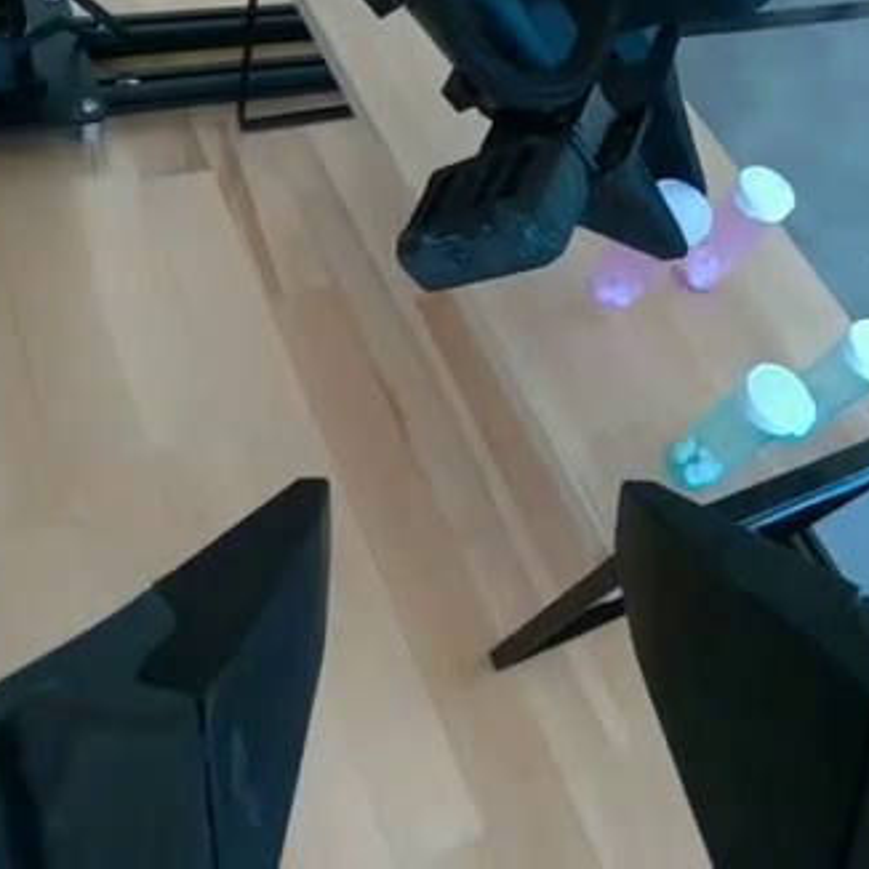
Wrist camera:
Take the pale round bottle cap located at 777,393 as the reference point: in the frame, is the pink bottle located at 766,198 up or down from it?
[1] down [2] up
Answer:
[2] up
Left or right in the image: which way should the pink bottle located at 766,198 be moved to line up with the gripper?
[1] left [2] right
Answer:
[1] left
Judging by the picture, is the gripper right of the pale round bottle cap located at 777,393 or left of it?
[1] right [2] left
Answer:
[2] left
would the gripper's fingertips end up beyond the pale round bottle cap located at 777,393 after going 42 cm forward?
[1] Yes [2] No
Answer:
[1] Yes
